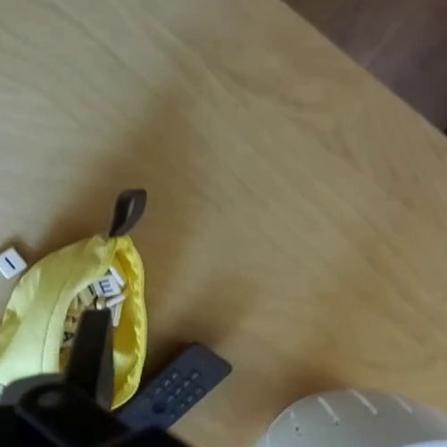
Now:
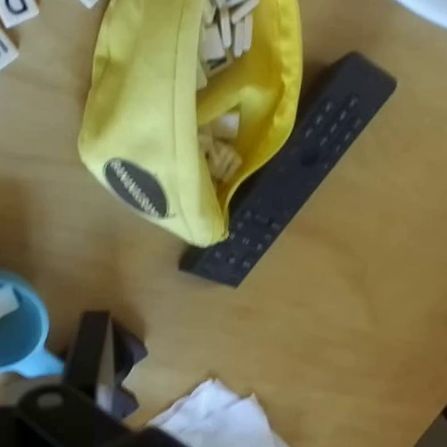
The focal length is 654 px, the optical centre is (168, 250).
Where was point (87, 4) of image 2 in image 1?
[6, 276]
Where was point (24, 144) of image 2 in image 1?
out of view
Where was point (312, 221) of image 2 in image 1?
out of view
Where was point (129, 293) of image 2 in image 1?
out of view
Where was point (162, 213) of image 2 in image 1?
hidden
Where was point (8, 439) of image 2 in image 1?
on the gripper
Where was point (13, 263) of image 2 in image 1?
out of view
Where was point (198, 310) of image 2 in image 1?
out of view
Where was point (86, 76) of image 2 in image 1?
out of view
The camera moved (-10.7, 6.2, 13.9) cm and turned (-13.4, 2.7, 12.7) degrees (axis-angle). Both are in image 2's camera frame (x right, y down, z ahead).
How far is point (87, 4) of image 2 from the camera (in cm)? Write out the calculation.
In image 1: (6, 276)
Lens distortion: small
With the camera's turn undone = (6, 276) rotated by (13.4, -2.7, -12.7) degrees = (-36, 162)
Disparity in y = 162 - 4 = 158 px
Pixels from centre = 162 - 250 = -88 px
Depth = (focal length * move down - pixels from centre * move ahead) / disparity = (654 * 6.2 - (-88) * 13.9) / 158 = (4054.8 - (-1223.2)) / 158 = 5278 / 158 = 33.4 cm
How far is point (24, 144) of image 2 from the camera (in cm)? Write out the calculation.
In image 1: out of view, so can't triangulate
Depth by eye ≈ 37.2 cm
